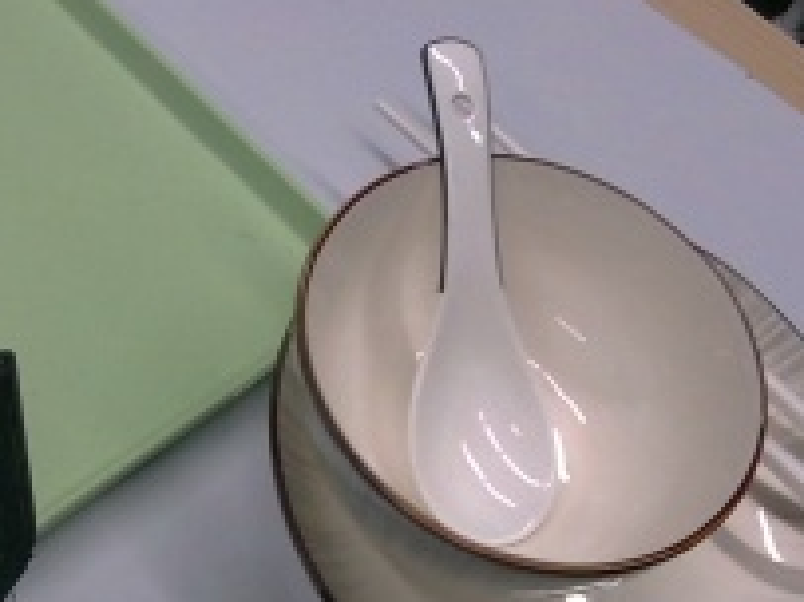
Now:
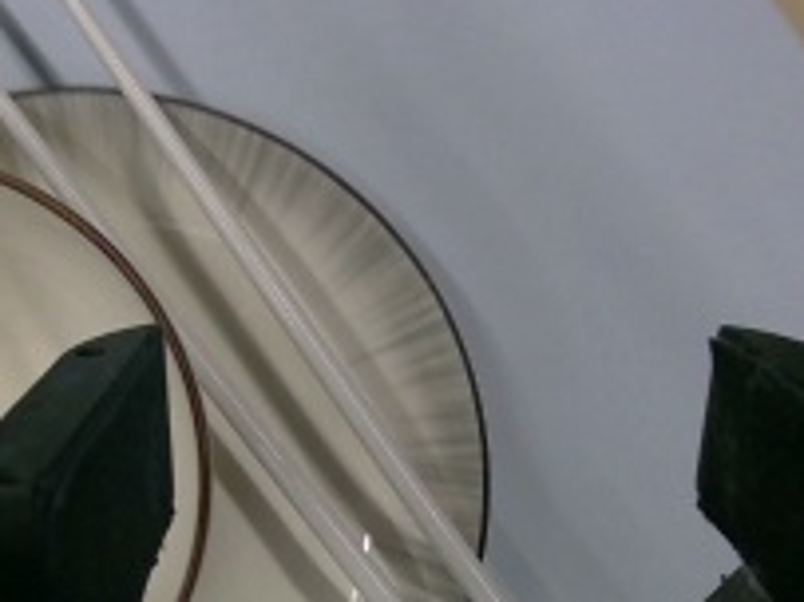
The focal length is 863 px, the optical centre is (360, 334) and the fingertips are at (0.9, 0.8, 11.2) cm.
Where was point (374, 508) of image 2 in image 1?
[770, 491]
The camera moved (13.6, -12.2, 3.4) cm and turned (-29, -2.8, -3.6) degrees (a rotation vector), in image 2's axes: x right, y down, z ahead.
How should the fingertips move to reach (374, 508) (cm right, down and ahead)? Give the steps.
Match in image 1: (770, 491)
Lens distortion: small
Without the rotation = (770, 491) rotated by (29, 2.8, 3.6) degrees = (840, 70)
Disparity in x = 840 − 374 = 466 px
Pixels from centre = 840 − 360 = 480 px
Depth = (focal length × move right − pixels from centre × move ahead) / disparity = (863 × 13.6 − 480 × 3.4) / 466 = (11736.8 − 1632) / 466 = 10104.8 / 466 = 21.7 cm
Right of the camera = (x − centre x) × depth / focal length = (374 − 360) × 21.7 / 863 = 0.4 cm
Down from the camera = (y − centre y) × depth / focal length = (508 − 334) × 21.7 / 863 = 4.4 cm
From the fingertips = (right, down, depth) − fingertips = (0.4, 4.4, 21.7) − (0.9, 0.8, 11.2) = (-0.5, 3.6, 10.5) cm
Is that point where the fingertips would close? no
